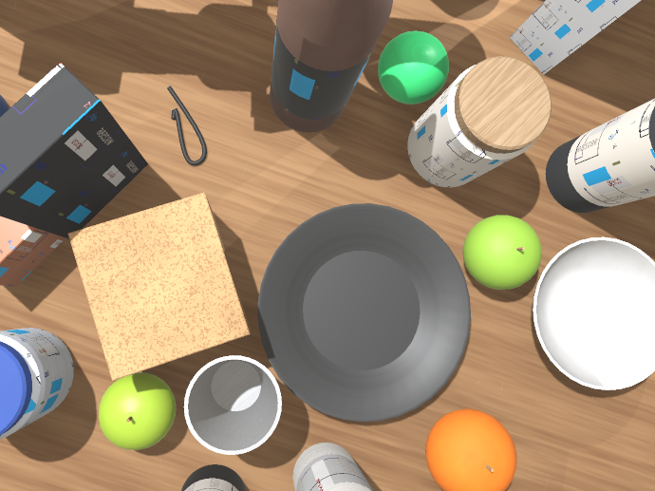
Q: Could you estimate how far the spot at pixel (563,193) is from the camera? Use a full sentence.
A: Measured from the camera, the spot at pixel (563,193) is 561mm away.
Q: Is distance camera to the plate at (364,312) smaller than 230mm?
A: No
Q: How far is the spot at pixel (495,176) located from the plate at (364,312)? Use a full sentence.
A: From the spot at pixel (495,176) to the plate at (364,312) it is 194mm.
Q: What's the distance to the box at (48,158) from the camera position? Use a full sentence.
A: The depth of the box at (48,158) is 358mm.
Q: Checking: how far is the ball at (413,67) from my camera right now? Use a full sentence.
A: From the look of it, the ball at (413,67) is 505mm from the camera.
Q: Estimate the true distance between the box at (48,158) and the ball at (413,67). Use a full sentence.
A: Measured in 3D, the distance from the box at (48,158) to the ball at (413,67) is 314mm.
